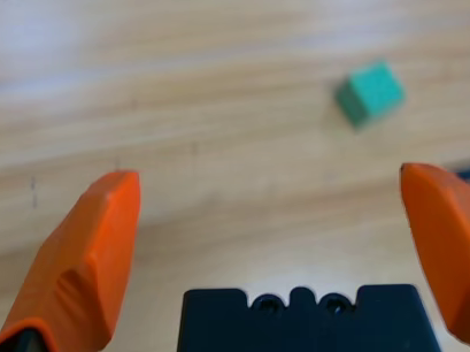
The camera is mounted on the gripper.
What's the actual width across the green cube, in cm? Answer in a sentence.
The true width of the green cube is 5.3 centimetres.
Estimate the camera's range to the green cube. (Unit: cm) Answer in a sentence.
Relative to the camera, the green cube sits at a depth of 39.0 centimetres.
